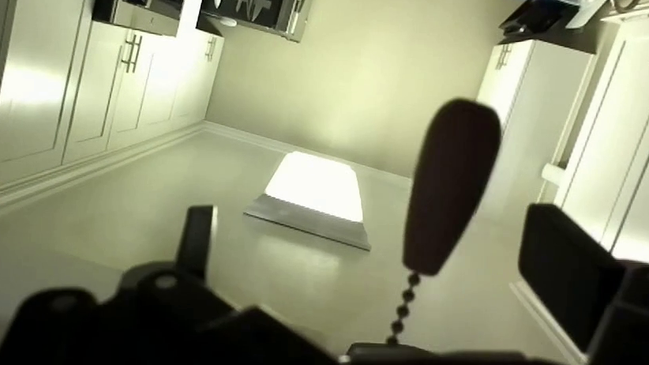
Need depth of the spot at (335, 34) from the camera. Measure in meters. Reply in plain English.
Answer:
From where the picture was taken, the spot at (335, 34) is about 4.221 m away.
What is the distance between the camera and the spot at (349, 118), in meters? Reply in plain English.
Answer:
From the lens, the spot at (349, 118) is about 4.352 m away.
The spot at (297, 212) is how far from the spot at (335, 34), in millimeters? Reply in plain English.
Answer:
As the crow flies, the spot at (335, 34) to the spot at (297, 212) is 1895 mm.
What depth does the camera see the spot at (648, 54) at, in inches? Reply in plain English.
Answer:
Measured from the camera, the spot at (648, 54) is 87.5 in away.
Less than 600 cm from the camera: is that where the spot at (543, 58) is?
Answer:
yes
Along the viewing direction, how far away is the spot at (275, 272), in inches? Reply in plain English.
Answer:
The range from the camera to the spot at (275, 272) is 80.1 in.
